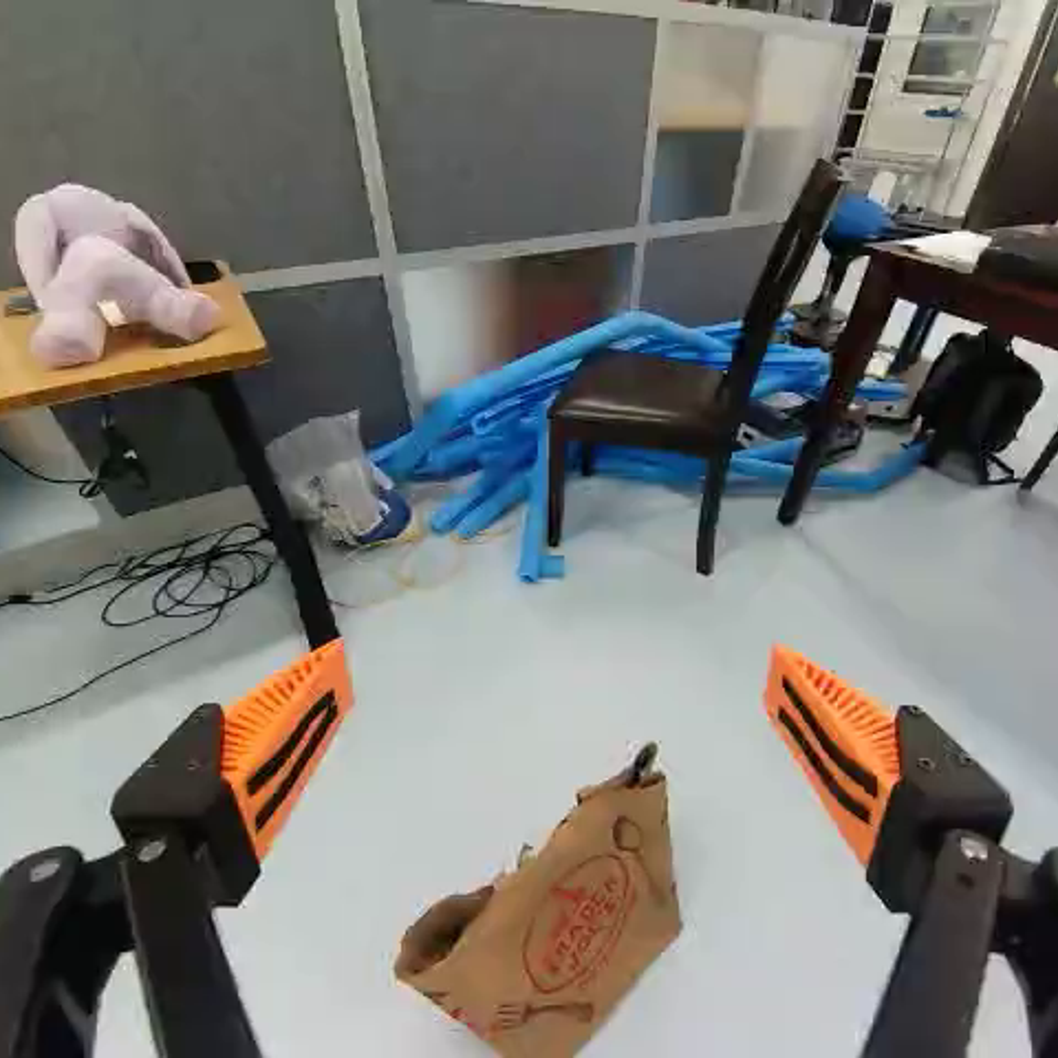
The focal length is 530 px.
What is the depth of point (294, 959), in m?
0.800
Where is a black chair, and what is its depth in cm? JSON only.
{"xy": [646, 400], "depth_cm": 127.5}
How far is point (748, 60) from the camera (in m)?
1.555
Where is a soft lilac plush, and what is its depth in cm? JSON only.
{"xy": [111, 274], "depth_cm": 73.9}
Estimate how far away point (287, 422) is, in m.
1.432
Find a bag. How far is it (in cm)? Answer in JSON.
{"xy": [571, 940], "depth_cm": 69.3}
